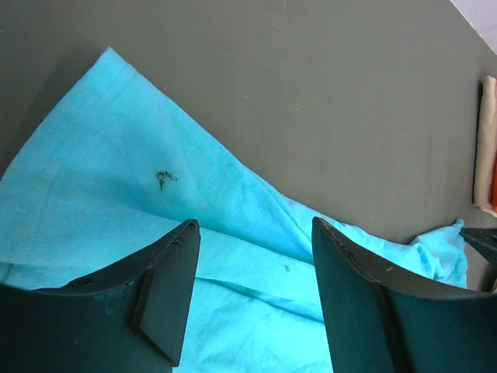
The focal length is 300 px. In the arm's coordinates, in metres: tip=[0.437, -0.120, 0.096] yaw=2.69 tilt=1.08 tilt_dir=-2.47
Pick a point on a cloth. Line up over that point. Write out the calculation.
Cloth: at (118, 166)
Spot straight below the gripper: (187, 219)
Error right in the image ≈ -0.048 m
Error up in the image ≈ 0.033 m
Image right, in the arm's axes = (cos(yaw), sin(yaw)) = (cos(2.69), sin(2.69)) = (-0.900, 0.436)
Image up, in the arm's axes = (-sin(yaw), cos(yaw)) = (-0.436, -0.900)
Move = error right · image right + error up · image up = -0.048 · (-0.900, 0.436) + 0.033 · (-0.436, -0.900) = (0.029, -0.051) m
Goal = tip + move = (0.437, -0.120) + (0.029, -0.051) = (0.466, -0.171) m
Distance to move = √(0.029² + (-0.051)²) = 0.059 m
Already lined up (within 0.02 m)? 0.059 ≥ 0.02, so no
